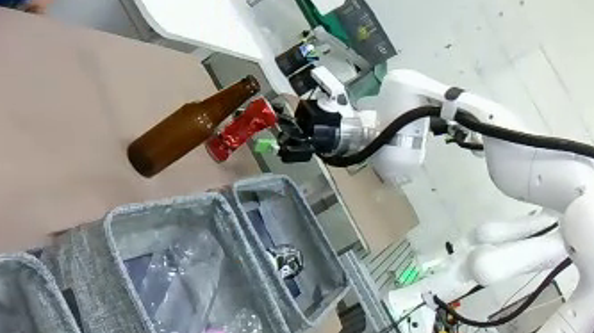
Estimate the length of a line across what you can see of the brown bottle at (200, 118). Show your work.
Real span: about 19.4 cm
Edges: (132, 166), (255, 81)
Span in the image = sqrt((255 - 132)^2 + (166 - 81)^2) = 150 px
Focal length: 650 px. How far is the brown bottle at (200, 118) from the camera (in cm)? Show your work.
Distance from the camera = focal length * real span / span in the image = 650 * 19.4 / 150 = 84.1 cm
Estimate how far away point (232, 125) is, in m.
1.047
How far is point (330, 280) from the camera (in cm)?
107.1
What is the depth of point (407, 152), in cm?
105.7
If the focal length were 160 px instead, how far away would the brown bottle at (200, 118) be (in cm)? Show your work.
Distance from the camera = focal length * real span / span in the image = 160 * 19.4 / 150 = 20.7 cm
